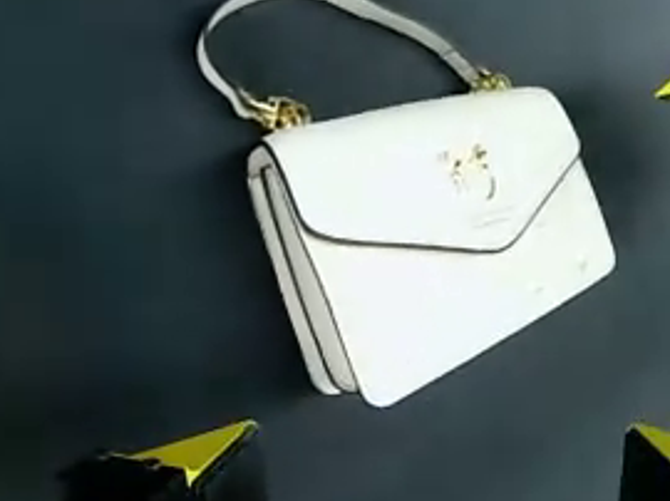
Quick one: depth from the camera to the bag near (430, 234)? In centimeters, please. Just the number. 25.3
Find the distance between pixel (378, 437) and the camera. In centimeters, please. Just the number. 29.5
